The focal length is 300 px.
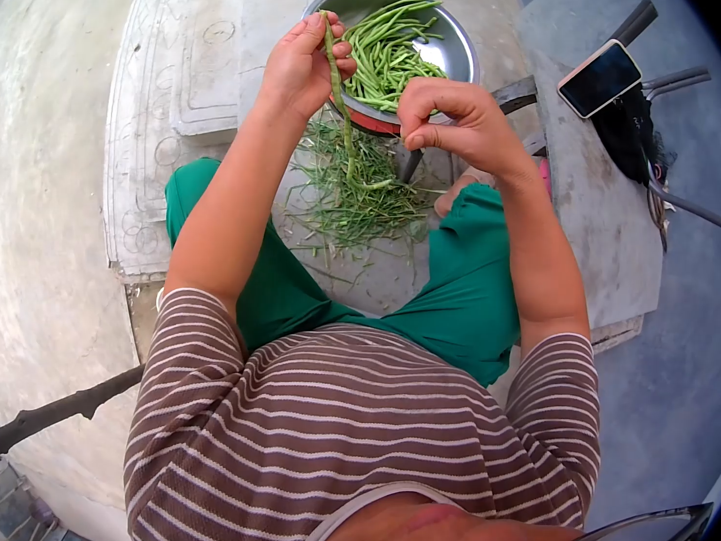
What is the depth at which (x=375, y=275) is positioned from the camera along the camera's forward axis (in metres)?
0.895

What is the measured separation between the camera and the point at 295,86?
235mm

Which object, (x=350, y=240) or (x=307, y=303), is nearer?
(x=307, y=303)

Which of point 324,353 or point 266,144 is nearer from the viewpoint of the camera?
point 266,144

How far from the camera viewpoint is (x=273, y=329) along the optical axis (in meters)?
0.421

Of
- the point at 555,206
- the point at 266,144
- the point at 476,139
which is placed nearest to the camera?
the point at 476,139

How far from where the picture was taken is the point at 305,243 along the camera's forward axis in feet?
2.761

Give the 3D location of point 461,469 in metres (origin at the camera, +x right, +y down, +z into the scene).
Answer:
(0.088, 0.158, 0.195)

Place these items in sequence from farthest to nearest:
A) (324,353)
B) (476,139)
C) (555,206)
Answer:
(555,206) > (324,353) > (476,139)

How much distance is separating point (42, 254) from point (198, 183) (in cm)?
221.4

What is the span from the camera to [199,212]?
0.881ft

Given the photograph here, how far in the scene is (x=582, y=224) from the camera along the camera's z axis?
1.324 ft

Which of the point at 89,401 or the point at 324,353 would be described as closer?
the point at 324,353

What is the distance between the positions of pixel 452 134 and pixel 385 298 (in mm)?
712

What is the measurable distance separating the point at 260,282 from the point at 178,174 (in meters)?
0.190

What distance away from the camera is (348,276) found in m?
0.875

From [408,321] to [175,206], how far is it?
38.4 centimetres

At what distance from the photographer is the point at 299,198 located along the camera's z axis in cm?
83.1

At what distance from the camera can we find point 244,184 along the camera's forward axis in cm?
26.1

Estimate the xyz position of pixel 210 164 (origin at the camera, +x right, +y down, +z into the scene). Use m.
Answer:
(-0.171, -0.126, 0.303)

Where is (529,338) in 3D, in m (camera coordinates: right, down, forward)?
(0.218, 0.082, 0.332)

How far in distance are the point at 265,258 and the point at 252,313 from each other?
0.082 metres

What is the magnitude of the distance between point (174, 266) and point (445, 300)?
0.374m
